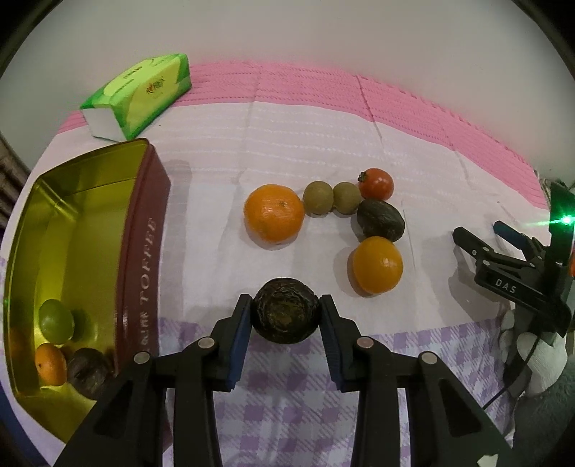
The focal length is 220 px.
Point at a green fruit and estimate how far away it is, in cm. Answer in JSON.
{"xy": [318, 195], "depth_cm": 16.0}
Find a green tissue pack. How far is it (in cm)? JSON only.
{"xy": [124, 106], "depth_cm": 15.6}
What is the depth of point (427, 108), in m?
0.285
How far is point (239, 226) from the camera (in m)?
0.165
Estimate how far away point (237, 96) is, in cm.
23.8
